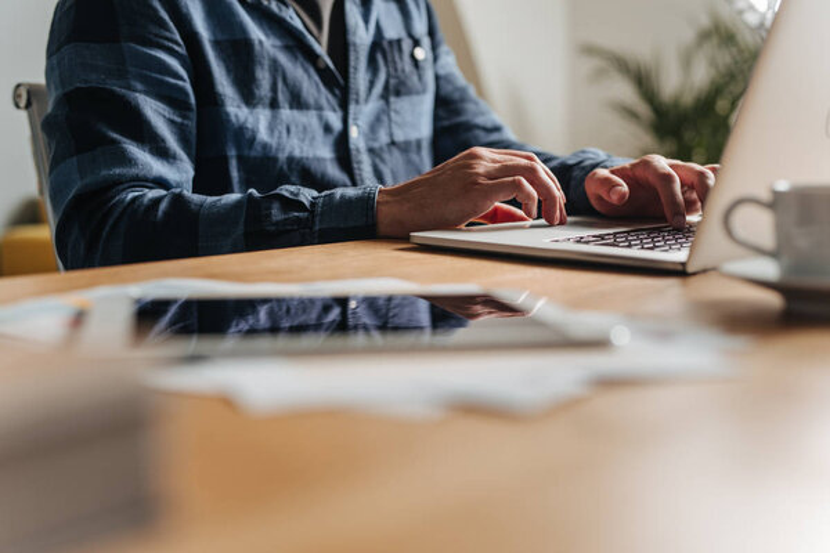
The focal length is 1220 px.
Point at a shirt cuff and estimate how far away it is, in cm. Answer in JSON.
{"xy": [346, 214], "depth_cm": 103.3}
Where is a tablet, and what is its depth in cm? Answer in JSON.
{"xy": [352, 322], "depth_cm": 66.4}
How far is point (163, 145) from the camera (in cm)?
115.2
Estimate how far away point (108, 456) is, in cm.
48.5
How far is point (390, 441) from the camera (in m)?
0.547
